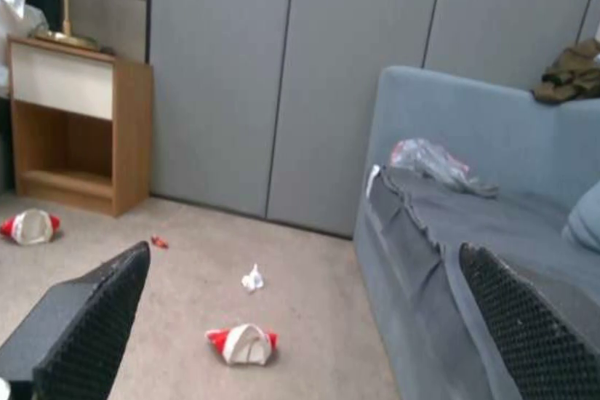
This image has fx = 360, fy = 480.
max dimension of the red-and-white cup at [243, 344]: 141 mm
camera range to the white tissue at [252, 280]: 1039 mm
the red-and-white cup at [243, 344] depth from viewpoint: 735 mm
distance between the white tissue at [252, 280] and the red-and-white cup at [243, 344]: 314 mm
